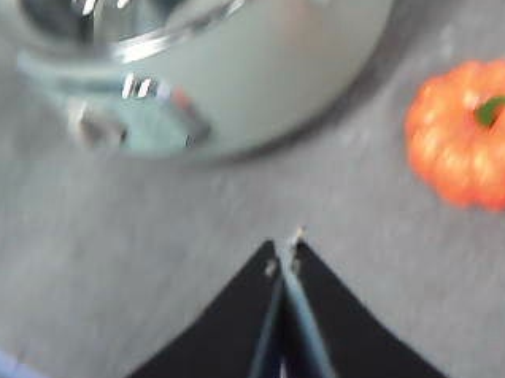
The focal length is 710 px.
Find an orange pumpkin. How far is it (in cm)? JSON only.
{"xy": [485, 129], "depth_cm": 36.2}
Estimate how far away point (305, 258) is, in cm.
12.5
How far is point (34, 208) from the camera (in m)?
0.51
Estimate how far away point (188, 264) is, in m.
0.45
